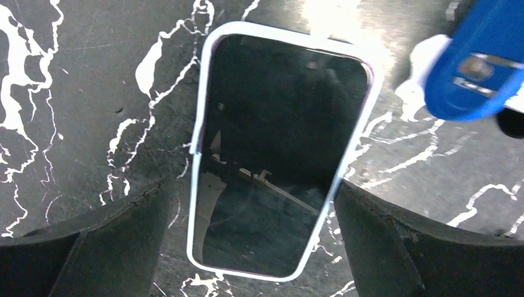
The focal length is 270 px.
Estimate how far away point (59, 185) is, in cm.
15.9
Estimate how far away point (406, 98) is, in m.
0.13
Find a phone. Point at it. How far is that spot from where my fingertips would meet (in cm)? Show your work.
Where the fingertips would meet: at (252, 183), depth ≈ 14.9 cm
Phone: at (290, 85), depth ≈ 11.3 cm
Ahead = object depth - fingertip depth = 11.3 - 14.9 = -3.6 cm
Right of the fingertips ≈ 1.6 cm
Down from the fingertips ≈ -4.5 cm
Distance = sqrt(ahead^2 + right^2 + down^2) = sqrt((-3.6)^2 + 1.6^2 + (-4.5)^2) = 6.0 cm
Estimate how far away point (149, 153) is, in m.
0.15
